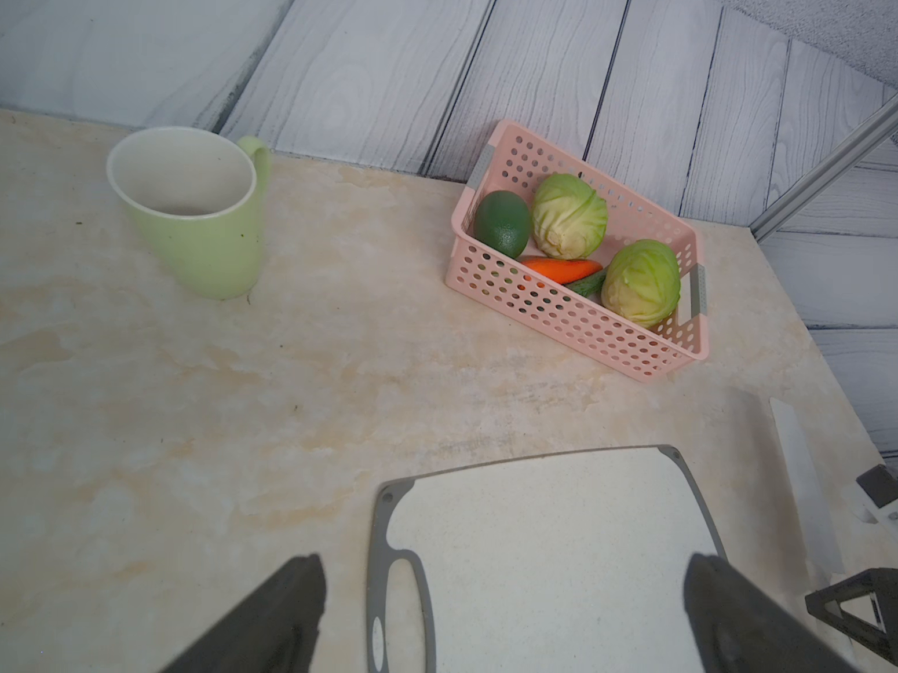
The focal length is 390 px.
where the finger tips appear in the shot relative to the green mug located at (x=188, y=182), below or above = below
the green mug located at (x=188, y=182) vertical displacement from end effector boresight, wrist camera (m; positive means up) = 0.056
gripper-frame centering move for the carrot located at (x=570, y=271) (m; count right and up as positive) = 0.096, -0.052
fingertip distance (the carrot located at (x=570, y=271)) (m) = 0.400
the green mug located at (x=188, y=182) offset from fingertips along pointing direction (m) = 0.245
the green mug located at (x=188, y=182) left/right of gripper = left
